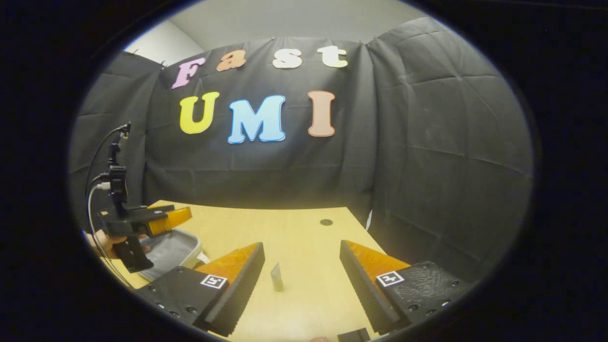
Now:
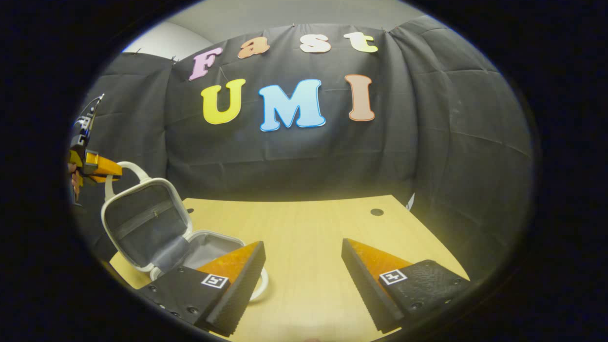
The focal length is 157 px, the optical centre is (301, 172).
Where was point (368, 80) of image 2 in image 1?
[331, 96]
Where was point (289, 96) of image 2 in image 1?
[255, 111]
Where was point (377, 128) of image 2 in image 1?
[337, 143]
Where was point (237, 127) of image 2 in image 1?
[208, 138]
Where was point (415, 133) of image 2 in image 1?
[376, 147]
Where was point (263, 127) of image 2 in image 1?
[230, 140]
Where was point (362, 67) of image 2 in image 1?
[327, 83]
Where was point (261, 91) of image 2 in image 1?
[231, 105]
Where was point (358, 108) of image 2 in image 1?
[317, 124]
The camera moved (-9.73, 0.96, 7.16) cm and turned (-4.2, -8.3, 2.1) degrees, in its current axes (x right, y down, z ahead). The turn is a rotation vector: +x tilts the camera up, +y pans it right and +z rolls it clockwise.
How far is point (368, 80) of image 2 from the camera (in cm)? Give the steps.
Match in image 1: (331, 96)
Lens distortion: too large to triangulate
Depth ≈ 66.4 cm
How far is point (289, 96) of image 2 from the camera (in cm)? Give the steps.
Match in image 1: (255, 111)
Lens distortion: too large to triangulate
Depth ≈ 74.0 cm
